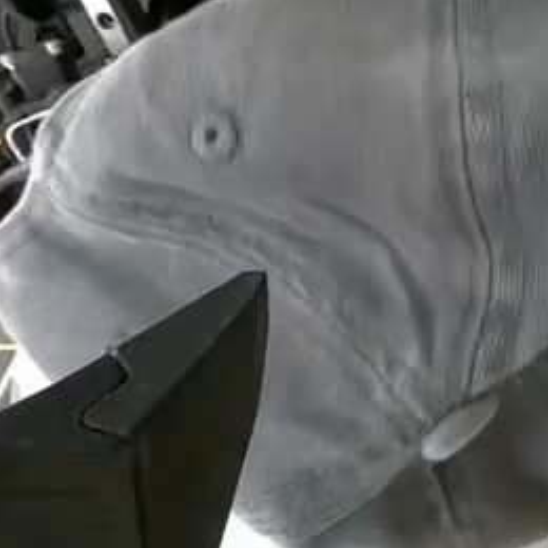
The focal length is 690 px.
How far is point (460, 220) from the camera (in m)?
0.111
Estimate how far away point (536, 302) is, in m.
0.112
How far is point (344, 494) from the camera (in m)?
0.115
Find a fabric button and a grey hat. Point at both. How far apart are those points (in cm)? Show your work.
Fabric button: pixel (464, 424), depth ≈ 11.6 cm
Grey hat: pixel (511, 100), depth ≈ 10.9 cm
Gap in the image plane ≈ 5.5 cm
Depth gap = 11.6 - 10.9 = 0.7 cm
Total distance = sqrt(gap in the image plane^2 + depth gap^2) = sqrt(5.5^2 + 0.7^2) = 5.5 cm
